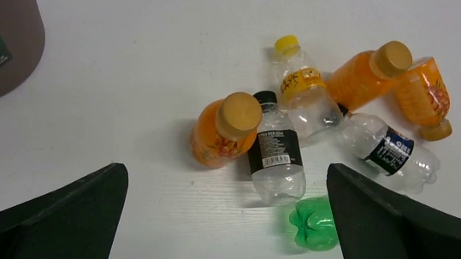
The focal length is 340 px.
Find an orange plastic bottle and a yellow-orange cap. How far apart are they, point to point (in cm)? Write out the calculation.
Orange plastic bottle: at (420, 88), depth ≈ 45.3 cm
Yellow-orange cap: at (393, 60), depth ≈ 37.3 cm
Difference in the image plane ≈ 7.7 cm
Depth difference = 45.3 − 37.3 = 8.0 cm
Straight-line distance = √(difference in the image plane² + depth difference²) = √(7.7² + 8.0²) = 11.1 cm
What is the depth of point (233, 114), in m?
0.293
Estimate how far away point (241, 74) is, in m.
0.441
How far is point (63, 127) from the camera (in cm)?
35.8
